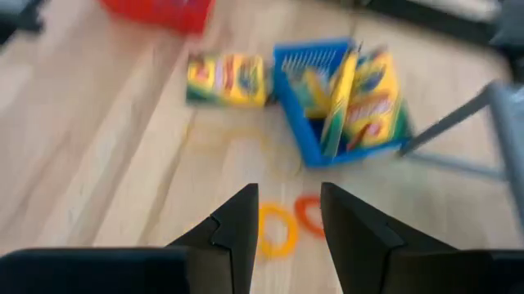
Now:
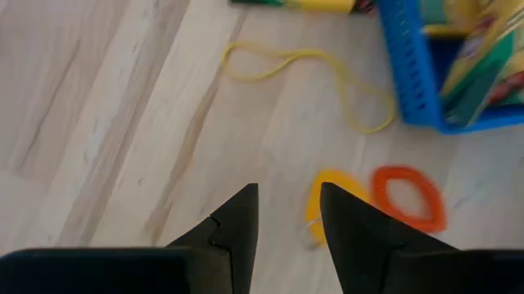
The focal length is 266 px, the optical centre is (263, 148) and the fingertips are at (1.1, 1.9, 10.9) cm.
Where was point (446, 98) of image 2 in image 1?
[322, 144]
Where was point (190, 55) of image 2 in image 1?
[159, 137]
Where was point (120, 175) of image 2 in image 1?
[103, 226]
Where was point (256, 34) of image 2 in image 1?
[205, 123]
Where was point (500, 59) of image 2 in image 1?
[339, 122]
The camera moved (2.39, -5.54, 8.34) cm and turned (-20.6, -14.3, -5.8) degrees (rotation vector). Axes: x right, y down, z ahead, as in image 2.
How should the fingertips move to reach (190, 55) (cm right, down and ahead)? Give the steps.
In image 1: (159, 137)
Lens distortion: small
With the camera's turn undone = (159, 137) rotated by (20.6, 14.3, 5.8) degrees = (232, 31)
Disparity in x = 232 - 190 = 42 px
Pixels from centre = 232 - 263 = -31 px
Depth = (focal length · move right - pixels from centre · move ahead) / disparity = (266 · 2.39 - (-31) · 8.34) / 42 = (635.74 - (-258.54)) / 42 = 894.28 / 42 = 21.3 cm
Right of the camera = (x - centre x) · depth / focal length = (190 - 263) · 21.3 / 266 = -5.8 cm
Down from the camera = (y - centre y) · depth / focal length = (55 - 148) · 21.3 / 266 = -7.4 cm
Offset = (right, down, depth) - fingertips = (-5.8, -7.4, 21.3) - (1.1, 1.9, 10.9) = (-6.9, -9.3, 10.4) cm
If I closed now, would that point be between the fingertips? no
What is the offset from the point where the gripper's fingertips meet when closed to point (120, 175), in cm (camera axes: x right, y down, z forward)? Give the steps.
In image 1: (103, 226)
Lens distortion: small
With the camera's turn undone = (103, 226) rotated by (20.6, 14.3, 5.8) degrees = (185, 114)
Disparity in x = 185 - 120 = 65 px
Pixels from centre = 185 - 263 = -78 px
Depth = (focal length · move right - pixels from centre · move ahead) / disparity = (266 · 2.39 - (-78) · 8.34) / 65 = (635.74 - (-650.52)) / 65 = 1286.26 / 65 = 19.8 cm
Right of the camera = (x - centre x) · depth / focal length = (120 - 263) · 19.8 / 266 = -10.6 cm
Down from the camera = (y - centre y) · depth / focal length = (175 - 148) · 19.8 / 266 = 2.0 cm
Offset = (right, down, depth) - fingertips = (-10.6, 2.0, 19.8) - (1.1, 1.9, 10.9) = (-11.7, 0.1, 8.9) cm
If I closed now, would that point be between the fingertips? no
